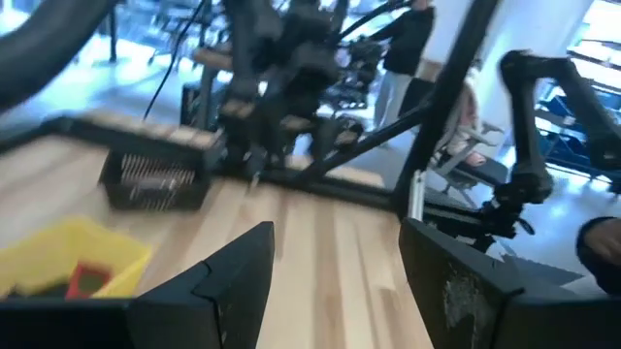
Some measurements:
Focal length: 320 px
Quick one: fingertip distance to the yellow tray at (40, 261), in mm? 383 millimetres
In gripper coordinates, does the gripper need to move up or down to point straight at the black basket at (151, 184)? down
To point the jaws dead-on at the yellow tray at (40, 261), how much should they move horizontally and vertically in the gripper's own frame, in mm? left 303 millimetres; down 143 millimetres
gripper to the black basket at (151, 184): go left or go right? left
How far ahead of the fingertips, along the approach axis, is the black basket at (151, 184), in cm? 33.5 centimetres
